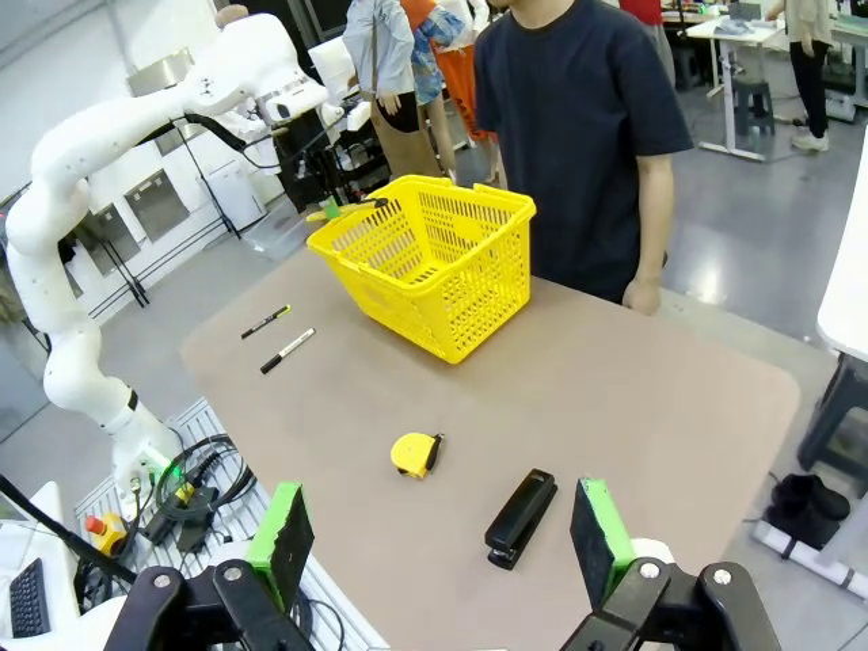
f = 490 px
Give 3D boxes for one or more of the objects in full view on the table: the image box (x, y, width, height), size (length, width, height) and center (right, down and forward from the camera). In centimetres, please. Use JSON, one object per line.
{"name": "black stapler", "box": [486, 469, 71, 101], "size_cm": [11.4, 3.7, 4.7], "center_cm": [10.2, 22.1, 52.3]}

